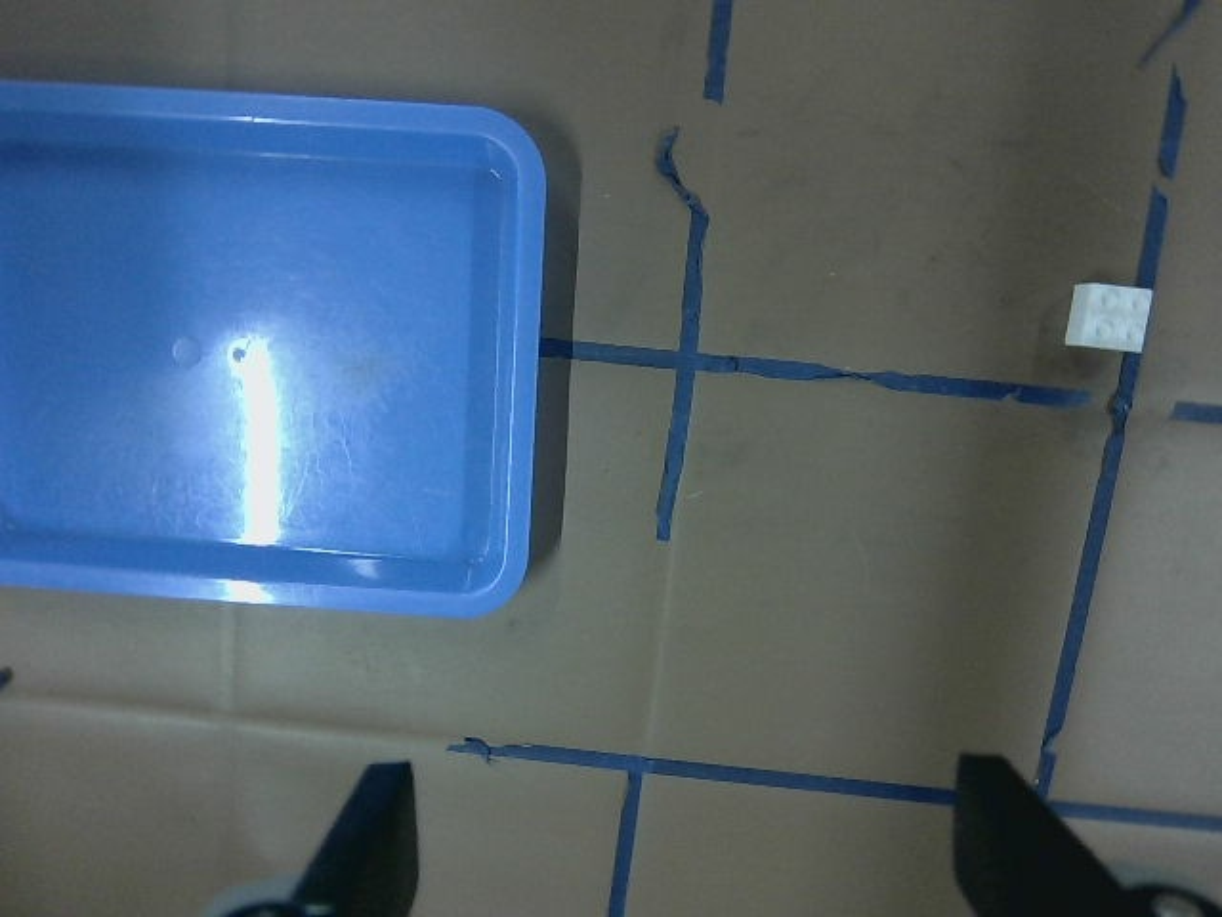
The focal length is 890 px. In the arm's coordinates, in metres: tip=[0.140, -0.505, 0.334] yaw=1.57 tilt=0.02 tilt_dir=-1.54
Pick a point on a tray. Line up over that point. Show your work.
Tray: at (270, 297)
Spot straight below the gripper: (652, 494)
Gap right in the image ≈ -0.204 m
Gap up in the image ≈ 0.114 m
Image right, in the arm's axes = (cos(yaw), sin(yaw)) = (cos(1.57), sin(1.57)) = (0.001, 1.000)
Image up, in the arm's axes = (-sin(yaw), cos(yaw)) = (-1.000, 0.001)
Move = gap right × image right + gap up × image up = -0.204 × (0.001, 1.000) + 0.114 × (-1.000, 0.001) = (-0.114, -0.204) m
Target = tip + move = (0.140, -0.505) + (-0.114, -0.204) = (0.026, -0.709) m
Distance to move = √((-0.114)² + (-0.204)²) = 0.234 m
Lined up to begin with (within 0.02 m)? 0.234 ≥ 0.02, so no
